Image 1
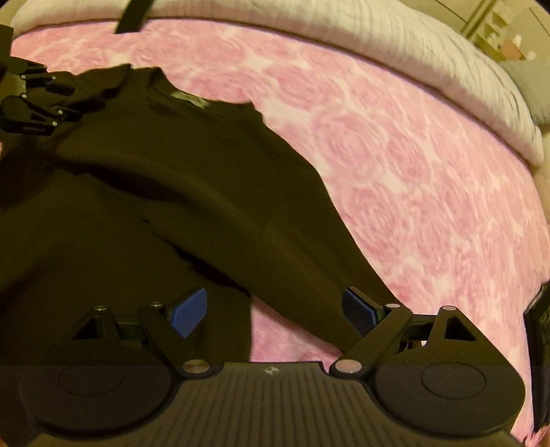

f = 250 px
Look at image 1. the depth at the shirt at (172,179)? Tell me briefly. I'd say 9.1 inches.
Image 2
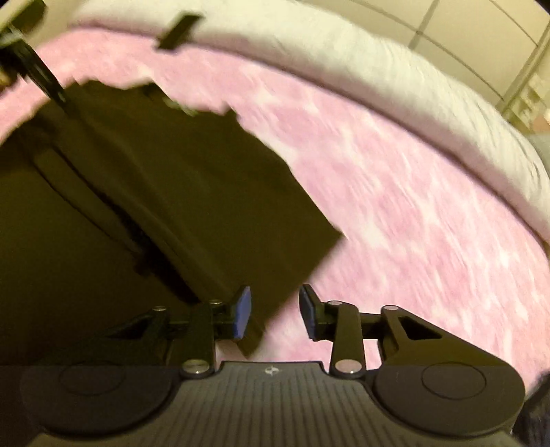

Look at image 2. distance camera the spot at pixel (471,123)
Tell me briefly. I'd say 19.0 inches.
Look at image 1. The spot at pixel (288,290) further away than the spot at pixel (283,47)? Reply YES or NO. NO.
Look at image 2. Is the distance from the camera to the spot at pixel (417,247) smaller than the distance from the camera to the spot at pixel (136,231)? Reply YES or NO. NO.
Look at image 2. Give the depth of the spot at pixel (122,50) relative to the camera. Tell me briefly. Maybe 19.3 inches.
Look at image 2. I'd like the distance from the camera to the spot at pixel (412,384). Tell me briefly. Depth: 1.7 inches.
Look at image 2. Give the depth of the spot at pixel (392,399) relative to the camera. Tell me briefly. 1.6 inches.
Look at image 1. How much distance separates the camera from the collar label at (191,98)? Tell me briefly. Its depth is about 12.3 inches.
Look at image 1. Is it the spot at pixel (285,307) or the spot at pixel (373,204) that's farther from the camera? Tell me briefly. the spot at pixel (373,204)
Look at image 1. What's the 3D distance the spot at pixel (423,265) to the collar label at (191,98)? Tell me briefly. I'd say 15.6 inches.
